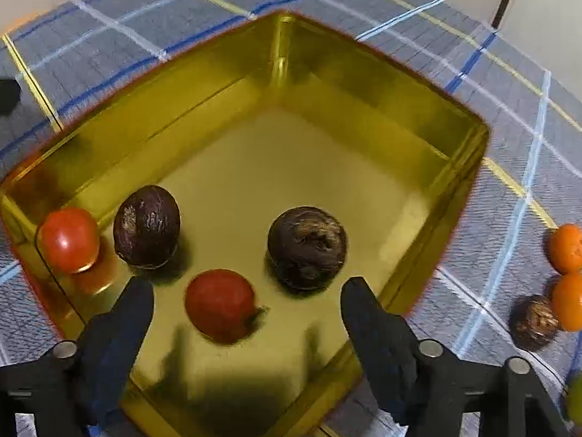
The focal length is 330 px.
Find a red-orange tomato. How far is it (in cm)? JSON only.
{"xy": [69, 237], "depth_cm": 15.1}
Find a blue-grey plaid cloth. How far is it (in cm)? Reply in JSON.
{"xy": [373, 4], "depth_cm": 35.3}
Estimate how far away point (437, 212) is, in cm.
18.7
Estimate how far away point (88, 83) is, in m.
0.256
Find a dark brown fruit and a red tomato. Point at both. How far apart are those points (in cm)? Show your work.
Dark brown fruit: at (147, 224), depth ≈ 15.0 cm
Red tomato: at (222, 310), depth ≈ 13.7 cm
Difference across the image ≈ 5.0 cm
Depth difference = 15.0 − 13.7 = 1.3 cm
Distance = √(difference across the image² + depth difference²) = √(5.0² + 1.3²) = 5.2 cm
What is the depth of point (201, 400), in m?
0.132
